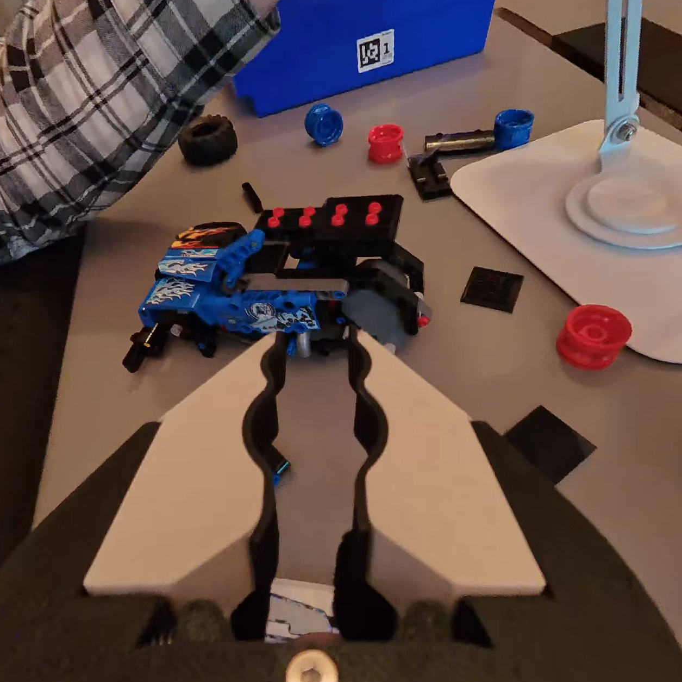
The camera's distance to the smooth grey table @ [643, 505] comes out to 19.7 cm.
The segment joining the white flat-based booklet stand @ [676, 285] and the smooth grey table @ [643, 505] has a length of 14.6 cm.
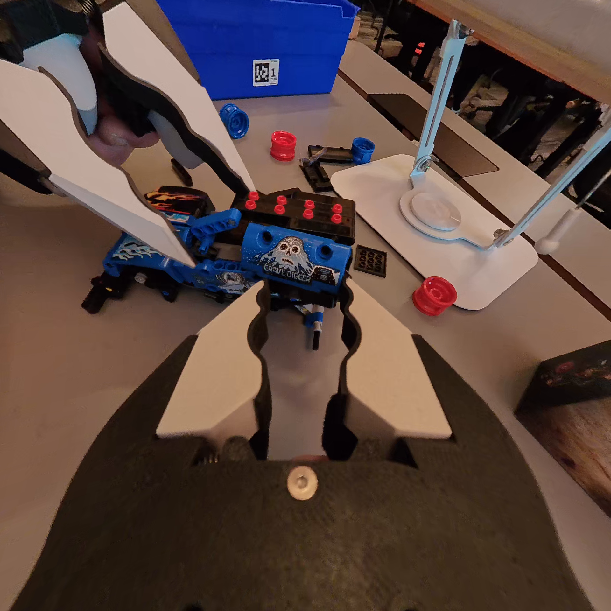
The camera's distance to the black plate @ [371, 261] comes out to 25.2 cm.
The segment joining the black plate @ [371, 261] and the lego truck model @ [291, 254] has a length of 14.2 cm.
